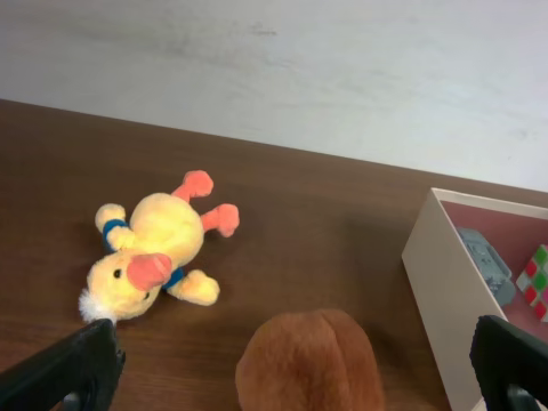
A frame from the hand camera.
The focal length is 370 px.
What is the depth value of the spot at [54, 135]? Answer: 52.5 centimeters
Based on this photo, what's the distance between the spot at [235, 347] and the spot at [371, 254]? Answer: 19.4 centimeters
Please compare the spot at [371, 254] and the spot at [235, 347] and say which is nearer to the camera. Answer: the spot at [235, 347]
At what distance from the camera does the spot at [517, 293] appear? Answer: 38.1 centimeters
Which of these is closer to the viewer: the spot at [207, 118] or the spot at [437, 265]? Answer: the spot at [437, 265]
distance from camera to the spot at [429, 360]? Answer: 29.7 centimeters
